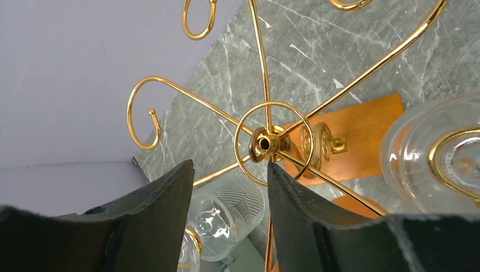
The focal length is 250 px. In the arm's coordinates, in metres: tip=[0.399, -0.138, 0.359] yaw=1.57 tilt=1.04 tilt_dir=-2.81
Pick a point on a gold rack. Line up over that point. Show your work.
Gold rack: pixel (270, 147)
Where the gripper would land: (325, 159)
Offset right in the picture ≈ 0.022 m (as if seen from straight overhead; perspective puts the point's pixel left of the landing spot)
Offset up in the picture ≈ 0.012 m
Picture right, in the arm's axes = (cos(yaw), sin(yaw)) = (cos(1.57), sin(1.57)) = (0.001, 1.000)
Picture up, in the arm's axes = (-sin(yaw), cos(yaw)) = (-1.000, 0.001)
Move = offset right × picture right + offset up × picture up = 0.022 × (0.001, 1.000) + 0.012 × (-1.000, 0.001) = (-0.012, 0.022) m
Target = tip + move = (0.399, -0.138) + (-0.012, 0.022) = (0.387, -0.116) m
Distance to move = √((-0.012)² + 0.022²) = 0.025 m
Already lined up (within 0.02 m)? 0.025 ≥ 0.02, so no
